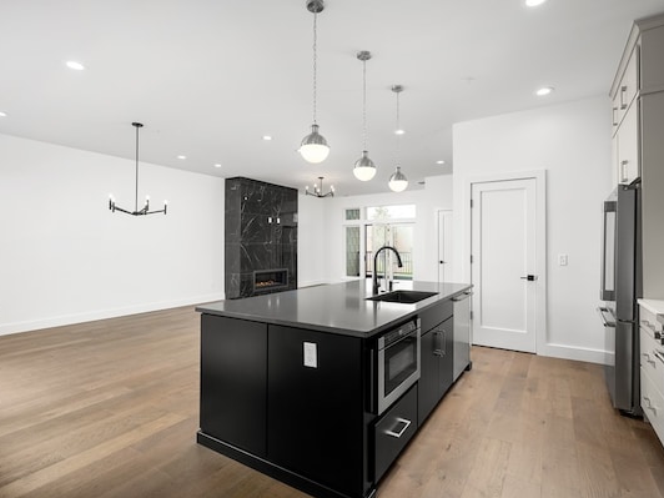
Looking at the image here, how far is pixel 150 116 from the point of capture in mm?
4509

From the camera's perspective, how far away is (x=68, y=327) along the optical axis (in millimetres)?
5772

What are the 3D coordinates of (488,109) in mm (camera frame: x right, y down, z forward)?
(1809, -1611, 4033)

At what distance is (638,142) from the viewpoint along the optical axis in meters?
2.48

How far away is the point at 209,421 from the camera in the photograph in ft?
7.59

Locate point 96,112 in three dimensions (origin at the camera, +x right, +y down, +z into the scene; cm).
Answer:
(-276, -161, 439)

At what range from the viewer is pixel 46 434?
2520mm

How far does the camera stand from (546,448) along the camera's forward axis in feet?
7.09

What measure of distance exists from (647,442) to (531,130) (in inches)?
126

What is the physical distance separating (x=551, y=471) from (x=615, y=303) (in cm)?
134

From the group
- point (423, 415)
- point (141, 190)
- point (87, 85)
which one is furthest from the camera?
point (141, 190)

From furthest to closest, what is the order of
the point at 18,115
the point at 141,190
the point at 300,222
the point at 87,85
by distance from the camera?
1. the point at 300,222
2. the point at 141,190
3. the point at 18,115
4. the point at 87,85

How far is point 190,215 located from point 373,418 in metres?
7.02

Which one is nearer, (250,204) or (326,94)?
(326,94)

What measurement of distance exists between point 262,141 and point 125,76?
227cm

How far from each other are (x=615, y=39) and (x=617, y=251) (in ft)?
5.38

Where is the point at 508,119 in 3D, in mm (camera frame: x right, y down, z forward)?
(2110, -1548, 4162)

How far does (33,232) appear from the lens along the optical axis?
5582 millimetres

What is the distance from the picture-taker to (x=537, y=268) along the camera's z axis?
156 inches

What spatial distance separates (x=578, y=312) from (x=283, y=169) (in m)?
5.70

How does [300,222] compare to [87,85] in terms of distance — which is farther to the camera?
[300,222]

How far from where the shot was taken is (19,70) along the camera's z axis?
334 cm

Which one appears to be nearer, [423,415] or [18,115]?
[423,415]
